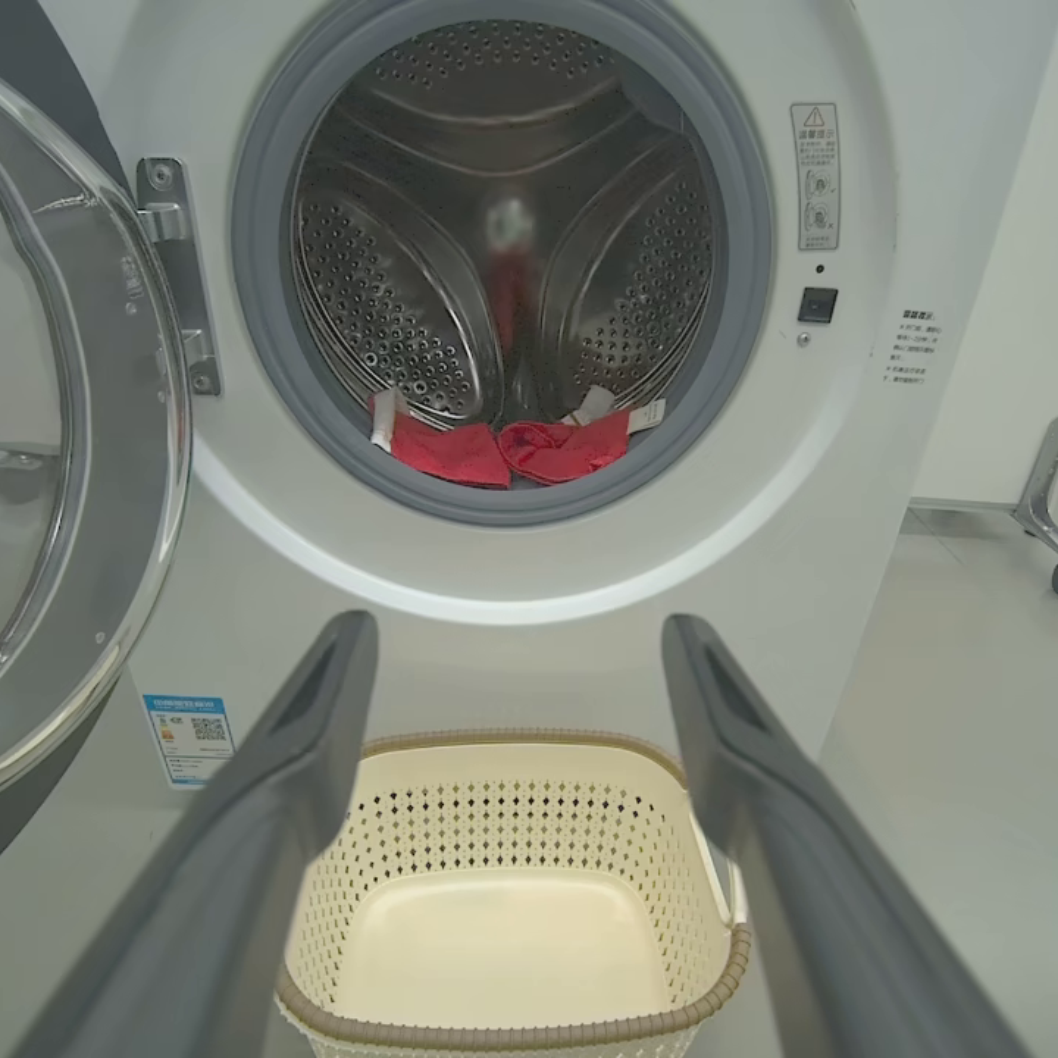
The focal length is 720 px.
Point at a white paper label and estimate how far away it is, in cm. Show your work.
Position in the image: (816, 115)
Edge pixels: (813, 102), (823, 249)
Apparent size = sqrt((823 - 813)^2 + (249 - 102)^2) = 147 px
Real size ≈ 7.7 cm
Depth = focal length * real size / apparent size = 720 * 7.7 / 147 = 37.7 cm
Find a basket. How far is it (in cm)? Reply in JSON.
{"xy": [515, 927], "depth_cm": 52.2}
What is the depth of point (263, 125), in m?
0.375
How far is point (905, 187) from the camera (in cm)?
37.9
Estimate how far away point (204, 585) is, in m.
0.491
